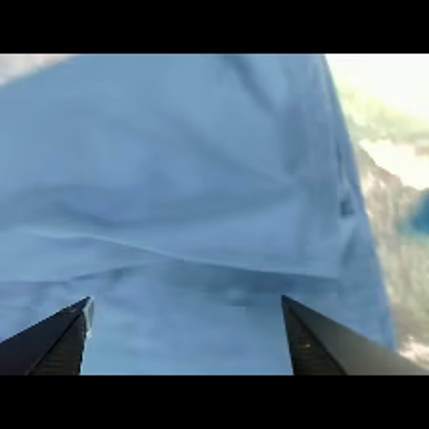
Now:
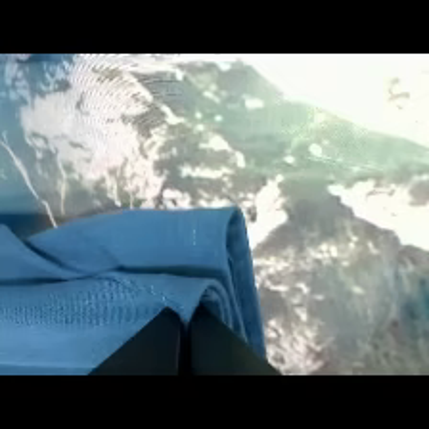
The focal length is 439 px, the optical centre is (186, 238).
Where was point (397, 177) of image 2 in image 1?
[408, 135]
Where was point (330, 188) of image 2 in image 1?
[360, 140]
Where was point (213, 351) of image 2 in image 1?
on the gripper
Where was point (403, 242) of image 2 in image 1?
[404, 182]
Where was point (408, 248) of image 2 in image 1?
[407, 186]
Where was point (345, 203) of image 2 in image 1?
[369, 152]
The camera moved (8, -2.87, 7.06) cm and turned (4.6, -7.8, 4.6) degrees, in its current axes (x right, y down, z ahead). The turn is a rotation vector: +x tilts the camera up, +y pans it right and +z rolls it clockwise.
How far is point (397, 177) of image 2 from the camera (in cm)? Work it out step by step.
Match in image 1: (408, 135)
Lens distortion: small
Without the rotation = (408, 135) rotated by (-4.6, 7.8, -4.6) degrees = (476, 144)
Parallax in x = 476 − 397 = 79 px
Pixels from centre = 476 − 186 = 290 px
Depth = (focal length × move right − pixels from centre × move ahead) ÷ parallax = (439 × 8 − 290 × 7.06) ÷ 79 = (3512 − 2047.4) ÷ 79 = 1464.6 ÷ 79 = 18.5 cm
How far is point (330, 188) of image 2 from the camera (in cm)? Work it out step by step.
Match in image 1: (360, 140)
Lens distortion: small
Without the rotation = (360, 140) rotated by (-4.6, 7.8, -4.6) degrees = (422, 155)
Parallax in x = 422 − 330 = 92 px
Pixels from centre = 422 − 186 = 236 px
Depth = (focal length × move right − pixels from centre × move ahead) ÷ parallax = (439 × 8 − 236 × 7.06) ÷ 92 = (3512 − 1666.16) ÷ 92 = 1845.84 ÷ 92 = 20.1 cm
